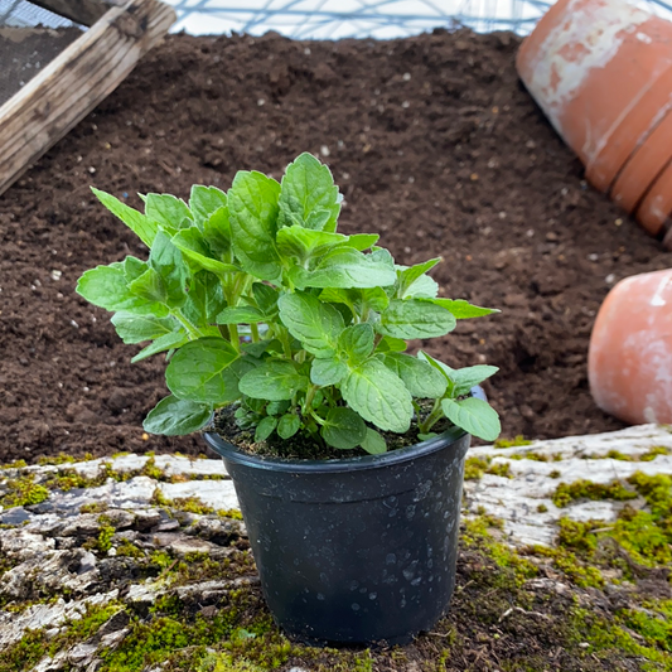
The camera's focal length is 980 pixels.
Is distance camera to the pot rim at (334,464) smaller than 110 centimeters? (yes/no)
Yes

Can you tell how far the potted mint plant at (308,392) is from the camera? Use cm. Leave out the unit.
48.2

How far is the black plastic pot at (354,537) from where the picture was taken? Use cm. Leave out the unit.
49.1

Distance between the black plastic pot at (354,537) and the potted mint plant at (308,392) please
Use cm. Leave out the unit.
7.7

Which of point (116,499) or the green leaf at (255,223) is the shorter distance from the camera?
green leaf at (255,223)

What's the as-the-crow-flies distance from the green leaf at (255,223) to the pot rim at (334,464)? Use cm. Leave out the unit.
12.0

